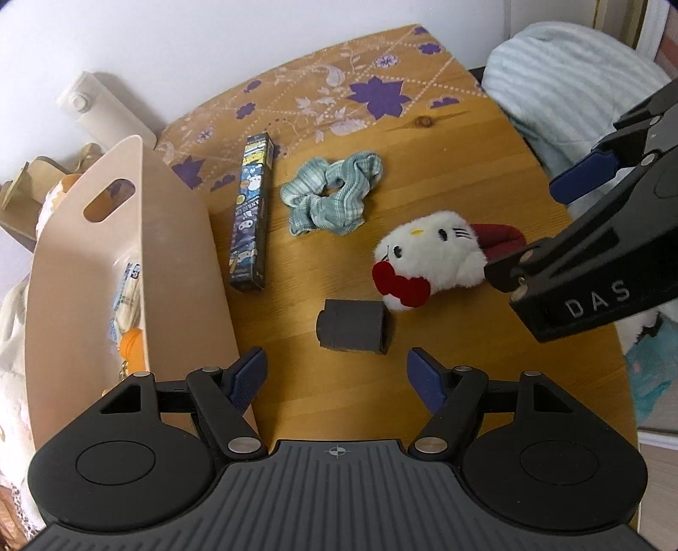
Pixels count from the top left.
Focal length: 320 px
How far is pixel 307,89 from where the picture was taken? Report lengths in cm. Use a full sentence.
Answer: The z-distance from the camera to pixel 307,89 is 31.4 centimetres.
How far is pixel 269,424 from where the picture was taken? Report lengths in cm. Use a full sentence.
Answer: The z-distance from the camera to pixel 269,424 is 21.1 centimetres.
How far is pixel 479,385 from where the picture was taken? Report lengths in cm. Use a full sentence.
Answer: The z-distance from the camera to pixel 479,385 is 8.7 centimetres.
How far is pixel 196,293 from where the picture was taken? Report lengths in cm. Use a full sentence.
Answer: The z-distance from the camera to pixel 196,293 is 19.2 centimetres.
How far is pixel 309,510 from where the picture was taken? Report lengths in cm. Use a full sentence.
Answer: The z-distance from the camera to pixel 309,510 is 4.4 centimetres.
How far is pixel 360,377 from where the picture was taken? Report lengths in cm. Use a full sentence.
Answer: The z-distance from the camera to pixel 360,377 is 20.7 centimetres.
